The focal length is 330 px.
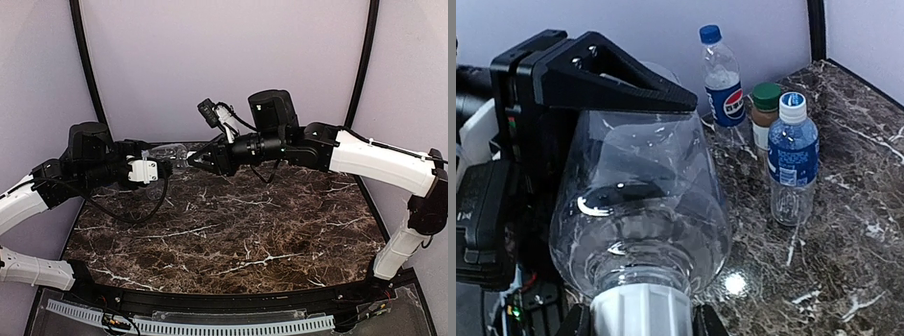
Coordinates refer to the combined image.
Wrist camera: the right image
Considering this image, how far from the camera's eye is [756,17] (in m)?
0.647

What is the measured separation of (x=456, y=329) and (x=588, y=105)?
58.1 cm

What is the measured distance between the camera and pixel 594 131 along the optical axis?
144 mm

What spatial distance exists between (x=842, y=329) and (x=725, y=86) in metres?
0.384

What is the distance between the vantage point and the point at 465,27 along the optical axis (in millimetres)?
433

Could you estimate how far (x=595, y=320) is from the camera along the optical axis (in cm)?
8.3

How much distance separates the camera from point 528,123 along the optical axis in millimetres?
150

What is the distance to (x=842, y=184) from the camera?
490mm

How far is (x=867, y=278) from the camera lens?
38.1 cm

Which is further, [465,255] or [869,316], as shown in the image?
[869,316]

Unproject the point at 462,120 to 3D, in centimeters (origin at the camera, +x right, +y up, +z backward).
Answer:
(-12.7, 2.7, -16.2)

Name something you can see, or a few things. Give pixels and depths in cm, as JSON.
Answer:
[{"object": "green cap", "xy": [766, 97], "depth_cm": 41.5}, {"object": "Pepsi bottle", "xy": [725, 90], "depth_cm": 49.9}]

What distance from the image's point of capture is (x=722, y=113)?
0.531 metres

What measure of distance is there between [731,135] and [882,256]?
35.2cm

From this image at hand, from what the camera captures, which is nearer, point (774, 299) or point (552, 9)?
point (774, 299)

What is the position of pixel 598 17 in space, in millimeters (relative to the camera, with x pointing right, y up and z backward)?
(-139, 265, -524)

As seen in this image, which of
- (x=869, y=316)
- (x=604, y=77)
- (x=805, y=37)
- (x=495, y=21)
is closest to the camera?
(x=604, y=77)

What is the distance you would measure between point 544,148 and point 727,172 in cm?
43.9
